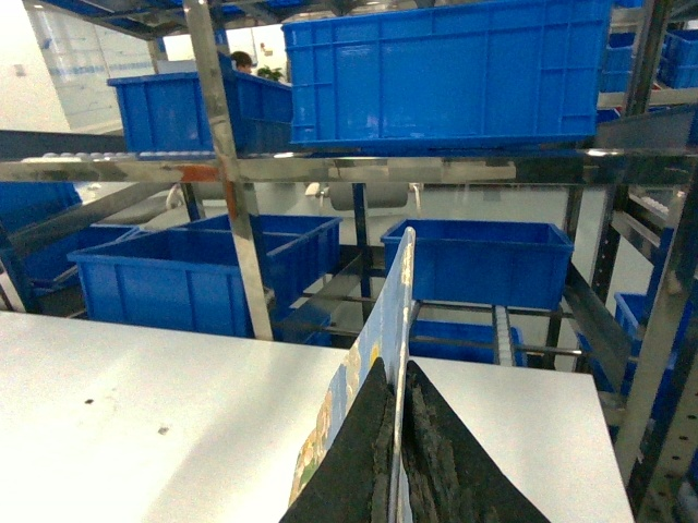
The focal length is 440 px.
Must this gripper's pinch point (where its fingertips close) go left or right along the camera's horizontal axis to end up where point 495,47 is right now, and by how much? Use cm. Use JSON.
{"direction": "right", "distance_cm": 15.7}

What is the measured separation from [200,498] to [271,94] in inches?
35.84

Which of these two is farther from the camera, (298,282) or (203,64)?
(298,282)

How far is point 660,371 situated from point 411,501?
0.721m

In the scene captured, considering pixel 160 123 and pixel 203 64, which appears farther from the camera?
pixel 160 123

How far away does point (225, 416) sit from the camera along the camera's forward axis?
2.170 feet

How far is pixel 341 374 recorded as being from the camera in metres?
0.168

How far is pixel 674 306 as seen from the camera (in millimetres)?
598

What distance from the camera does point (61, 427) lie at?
0.668 meters

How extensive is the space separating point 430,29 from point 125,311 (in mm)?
862

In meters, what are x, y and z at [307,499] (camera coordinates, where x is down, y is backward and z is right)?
(0.032, -0.061, -0.007)

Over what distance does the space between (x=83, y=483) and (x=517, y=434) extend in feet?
1.917

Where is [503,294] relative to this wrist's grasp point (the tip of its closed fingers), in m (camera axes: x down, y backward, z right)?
(0.036, -0.986, 0.347)

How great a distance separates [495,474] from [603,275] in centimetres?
132.4

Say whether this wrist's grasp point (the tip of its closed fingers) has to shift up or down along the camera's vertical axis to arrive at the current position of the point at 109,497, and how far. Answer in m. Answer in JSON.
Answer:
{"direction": "down", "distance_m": 0.267}

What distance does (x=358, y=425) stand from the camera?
0.076m

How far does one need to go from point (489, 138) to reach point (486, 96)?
52 millimetres

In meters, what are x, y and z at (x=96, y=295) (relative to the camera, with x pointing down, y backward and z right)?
(0.057, -1.006, -0.611)

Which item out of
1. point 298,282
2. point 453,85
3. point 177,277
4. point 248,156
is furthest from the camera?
point 298,282

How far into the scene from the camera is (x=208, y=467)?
22.92 inches

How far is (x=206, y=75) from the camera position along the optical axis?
61.3 centimetres

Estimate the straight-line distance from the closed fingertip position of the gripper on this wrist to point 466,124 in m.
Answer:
0.530

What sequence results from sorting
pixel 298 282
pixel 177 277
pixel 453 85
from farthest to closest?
pixel 298 282
pixel 177 277
pixel 453 85

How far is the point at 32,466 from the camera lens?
605 mm

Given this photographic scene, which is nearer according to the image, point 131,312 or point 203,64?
point 203,64

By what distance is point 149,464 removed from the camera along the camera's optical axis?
0.594 metres

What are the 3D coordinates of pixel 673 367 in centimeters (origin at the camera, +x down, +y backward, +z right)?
(15.3, -68.8, 49.4)
